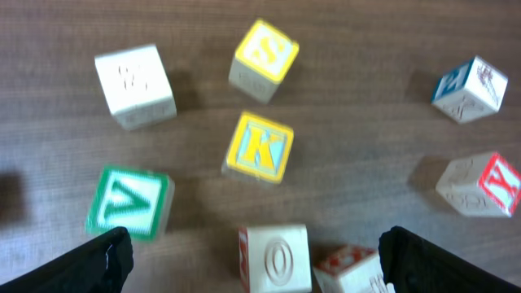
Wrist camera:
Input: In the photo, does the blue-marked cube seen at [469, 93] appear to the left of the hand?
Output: No
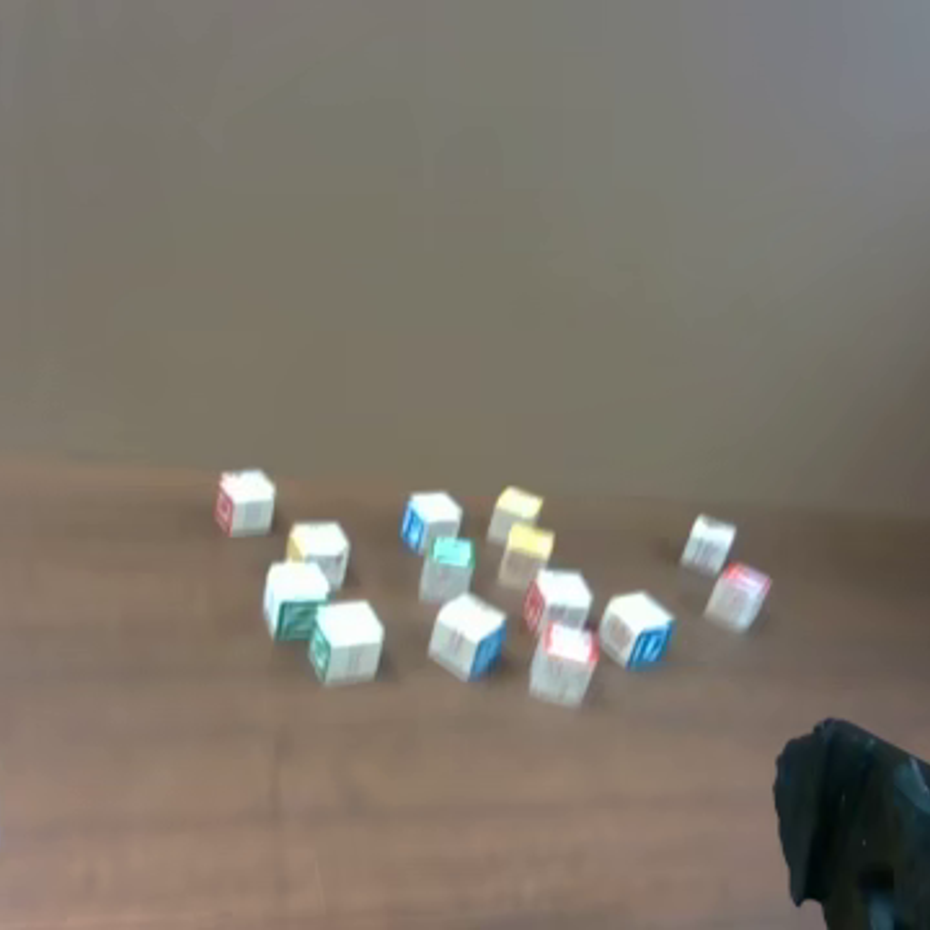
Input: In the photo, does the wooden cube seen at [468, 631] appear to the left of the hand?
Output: No
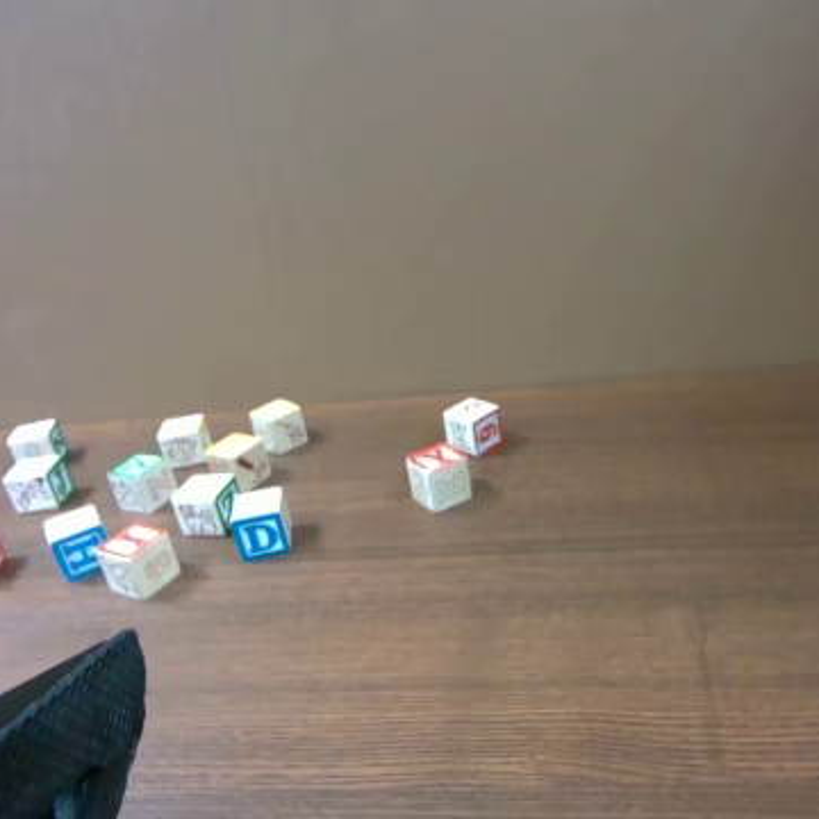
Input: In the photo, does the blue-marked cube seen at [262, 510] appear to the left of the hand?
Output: Yes
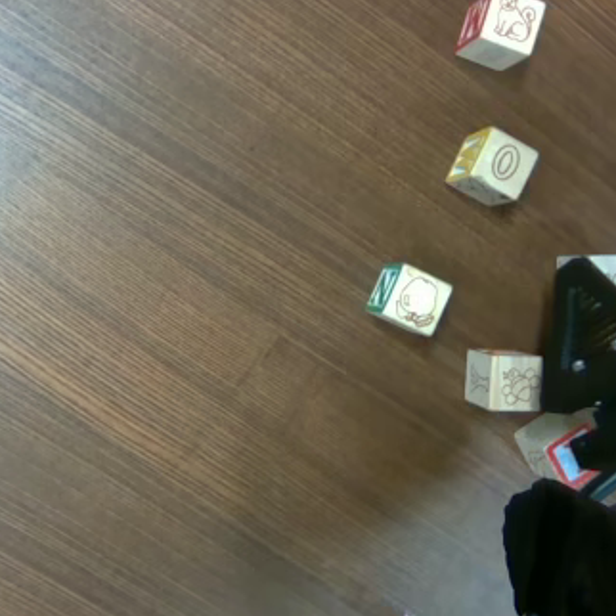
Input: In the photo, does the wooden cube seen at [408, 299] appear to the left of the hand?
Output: No
